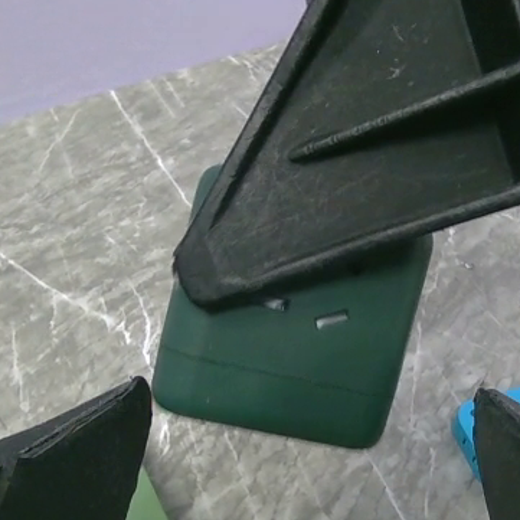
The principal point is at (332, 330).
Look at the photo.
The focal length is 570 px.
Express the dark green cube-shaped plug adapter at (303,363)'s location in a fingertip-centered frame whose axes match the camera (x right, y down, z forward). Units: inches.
(0.0, -0.4, -1.0)
